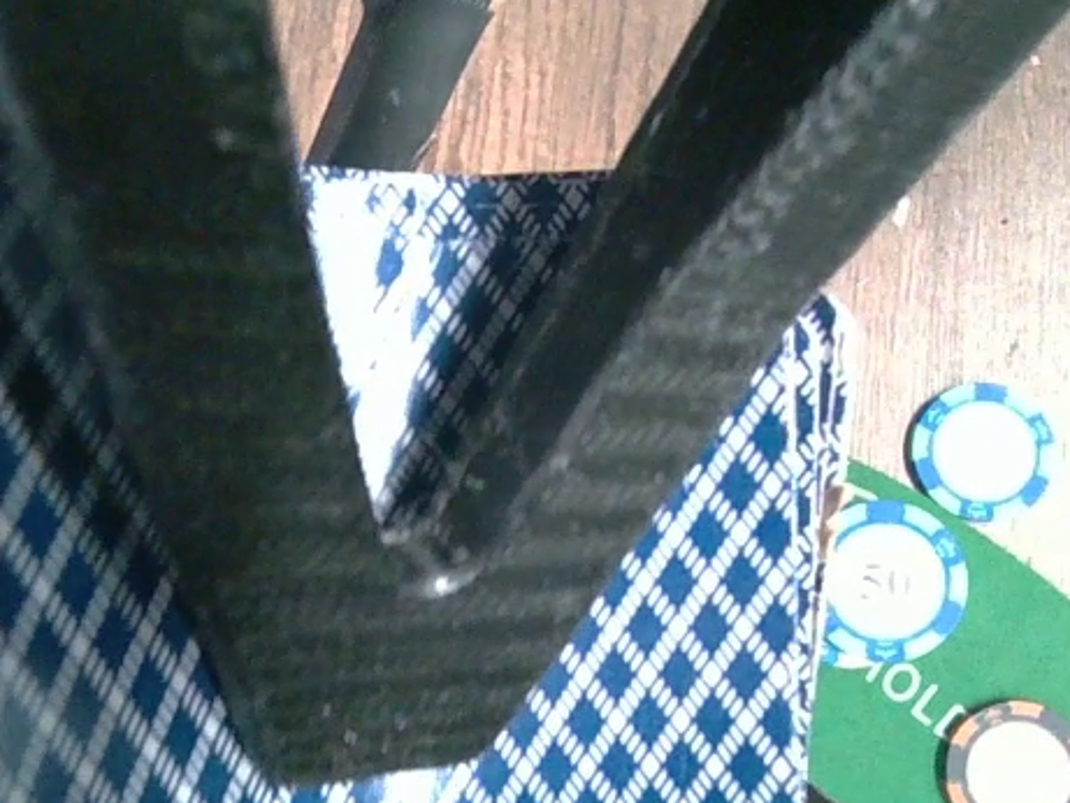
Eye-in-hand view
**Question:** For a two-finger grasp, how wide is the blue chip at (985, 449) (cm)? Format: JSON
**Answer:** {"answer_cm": 4.1}

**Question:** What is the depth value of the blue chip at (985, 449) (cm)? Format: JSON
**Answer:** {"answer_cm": 26.1}

